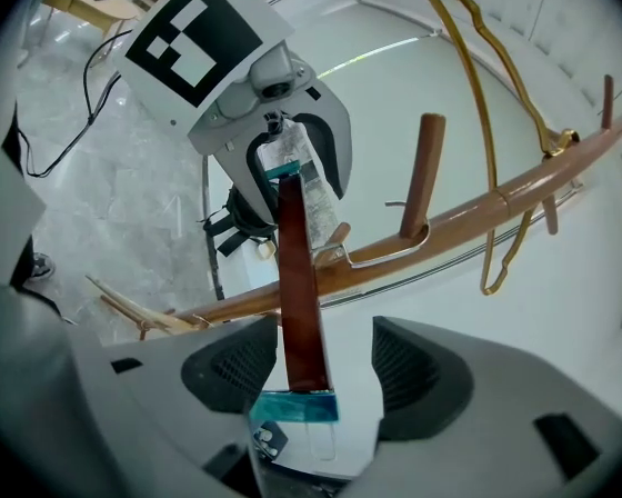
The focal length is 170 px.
What's the depth to the peg @ x=421, y=173? Tell me briefly.
Roughly 0.096 meters from the viewpoint.
What's the depth to the point at x=413, y=120? Tell me briefly.
Roughly 0.749 meters from the viewpoint.
What's the depth to the point at x=342, y=262? Tell me briefly.
Roughly 0.152 meters from the viewpoint.
What's the depth to the point at x=408, y=132? Tell me briefly.
Roughly 0.769 meters from the viewpoint.
What's the depth to the point at x=260, y=275? Tell me briefly.
Roughly 1.037 meters from the viewpoint.
What's the depth to the point at x=450, y=167? Tell me briefly.
Roughly 0.676 meters from the viewpoint.
Is the point at x=470, y=248 in front of the point at x=170, y=193, as seen from the camera? Yes or no?
Yes.
